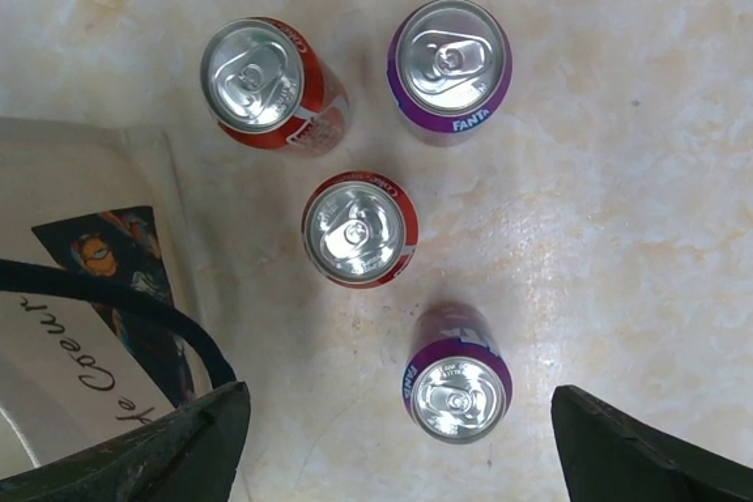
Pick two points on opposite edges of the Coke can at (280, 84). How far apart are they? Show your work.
True size ≈ 6.1 cm
Endpoints: (224, 131), (316, 55)
Size in the image = sqrt((316 - 224)^2 + (131 - 55)^2) = 119 px
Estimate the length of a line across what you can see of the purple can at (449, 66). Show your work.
True size ≈ 6.1 cm
Endpoints: (399, 105), (501, 28)
Size in the image = sqrt((501 - 399)^2 + (105 - 28)^2) = 128 px
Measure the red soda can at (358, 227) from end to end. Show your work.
True size ≈ 6.1 cm
Endpoints: (319, 187), (401, 270)
Size in the image = sqrt((401 - 319)^2 + (270 - 187)^2) = 117 px
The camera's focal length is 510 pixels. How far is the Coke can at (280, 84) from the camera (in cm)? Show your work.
Distance = focal length * true size / size in the image = 510 * 6.1 / 119 = 26.1 cm
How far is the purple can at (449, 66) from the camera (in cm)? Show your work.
Distance = focal length * true size / size in the image = 510 * 6.1 / 128 = 24.3 cm
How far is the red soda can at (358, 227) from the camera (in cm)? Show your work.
Distance = focal length * true size / size in the image = 510 * 6.1 / 117 = 26.6 cm
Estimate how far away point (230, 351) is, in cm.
40.9
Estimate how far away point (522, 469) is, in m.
0.424
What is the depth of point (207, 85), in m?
0.259
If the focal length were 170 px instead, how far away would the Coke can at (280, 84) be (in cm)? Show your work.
Distance = focal length * true size / size in the image = 170 * 6.1 / 119 = 8.7 cm
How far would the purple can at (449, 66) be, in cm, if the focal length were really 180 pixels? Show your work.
Distance = focal length * true size / size in the image = 180 * 6.1 / 128 = 8.6 cm
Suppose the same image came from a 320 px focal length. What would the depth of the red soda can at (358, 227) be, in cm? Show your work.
Distance = focal length * true size / size in the image = 320 * 6.1 / 117 = 16.7 cm
